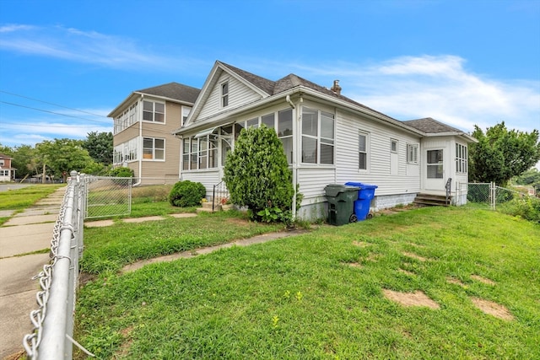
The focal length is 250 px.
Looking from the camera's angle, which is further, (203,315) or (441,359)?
(203,315)

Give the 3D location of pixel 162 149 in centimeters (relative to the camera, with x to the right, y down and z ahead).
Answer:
(-842, -238, 1920)

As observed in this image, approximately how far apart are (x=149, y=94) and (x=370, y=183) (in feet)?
55.4

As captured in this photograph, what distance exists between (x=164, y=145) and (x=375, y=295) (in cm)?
1936

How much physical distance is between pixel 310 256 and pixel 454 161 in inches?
467

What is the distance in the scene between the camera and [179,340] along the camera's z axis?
211 centimetres

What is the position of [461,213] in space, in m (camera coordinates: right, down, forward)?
(7.21, 1.27, 9.21)

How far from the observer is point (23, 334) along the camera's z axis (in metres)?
2.20

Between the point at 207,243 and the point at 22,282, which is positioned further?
the point at 207,243

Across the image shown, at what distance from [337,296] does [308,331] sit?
749 millimetres

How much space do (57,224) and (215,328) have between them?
5.87 feet

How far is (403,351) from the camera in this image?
2055 millimetres

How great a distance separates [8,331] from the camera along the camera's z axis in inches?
88.7

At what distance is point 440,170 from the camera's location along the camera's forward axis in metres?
12.5

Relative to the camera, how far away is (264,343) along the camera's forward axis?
81.8 inches

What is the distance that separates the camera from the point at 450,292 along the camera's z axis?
3148 mm

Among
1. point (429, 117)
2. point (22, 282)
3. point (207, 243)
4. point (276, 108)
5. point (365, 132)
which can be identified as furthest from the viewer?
point (429, 117)

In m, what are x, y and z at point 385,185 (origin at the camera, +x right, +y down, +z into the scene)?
(4.99, 0.22, 10.62)

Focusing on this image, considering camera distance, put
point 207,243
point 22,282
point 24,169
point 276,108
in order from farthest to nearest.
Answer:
1. point 24,169
2. point 276,108
3. point 207,243
4. point 22,282

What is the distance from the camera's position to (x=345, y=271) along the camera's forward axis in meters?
3.52

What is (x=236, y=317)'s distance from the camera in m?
2.41

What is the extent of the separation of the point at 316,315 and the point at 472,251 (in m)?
4.05

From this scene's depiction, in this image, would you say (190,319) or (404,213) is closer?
(190,319)
